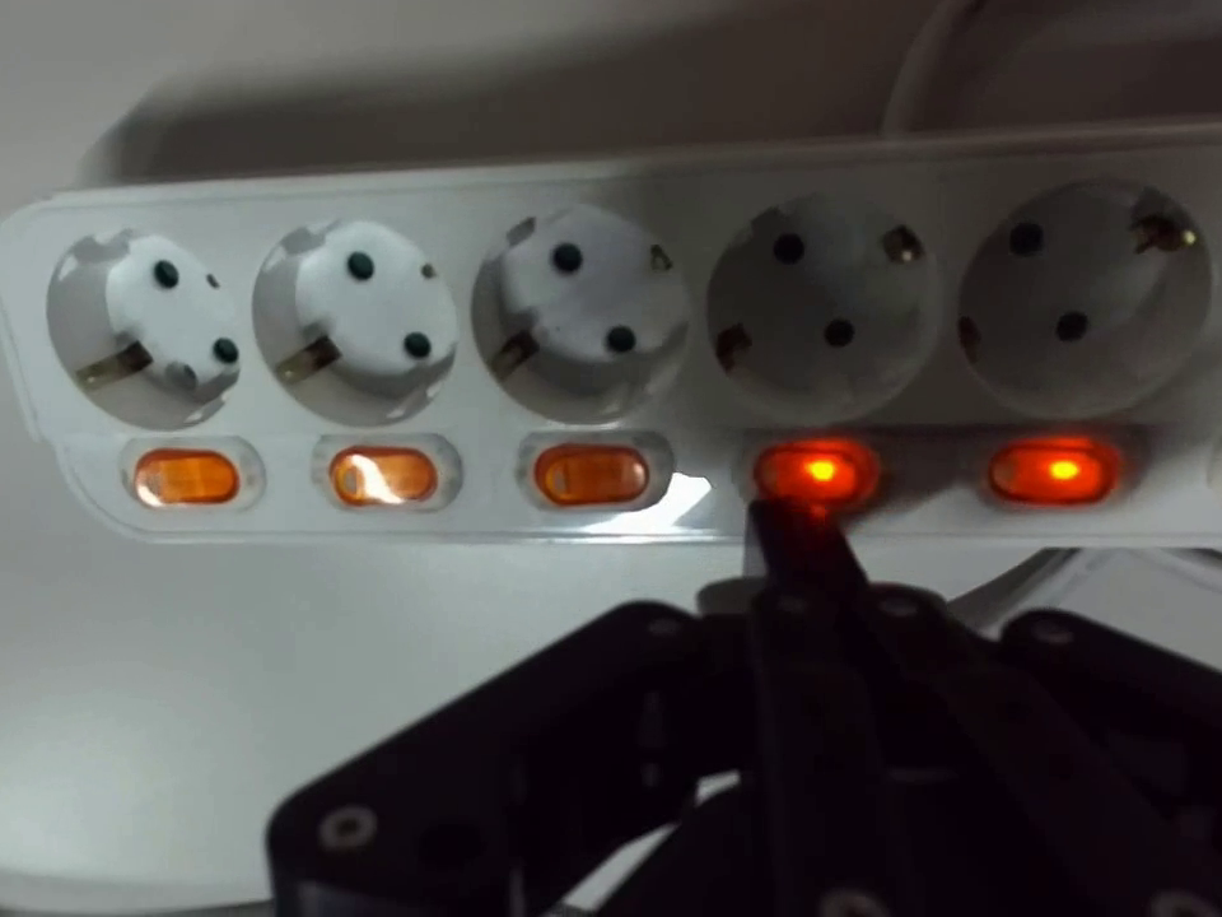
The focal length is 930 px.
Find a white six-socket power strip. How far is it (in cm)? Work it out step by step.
Location: (1138, 288)
Opposite edges: (711, 150), (711, 539)
Size in pixels = 539 − 150 = 389 px
Physical size ≈ 7.2 cm
Distance from the camera = focal length × physical size ÷ size in pixels = 930 × 7.2 ÷ 389 = 17.2 cm
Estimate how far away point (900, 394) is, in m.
0.166
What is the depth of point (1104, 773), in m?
0.088
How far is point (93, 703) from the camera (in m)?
0.262
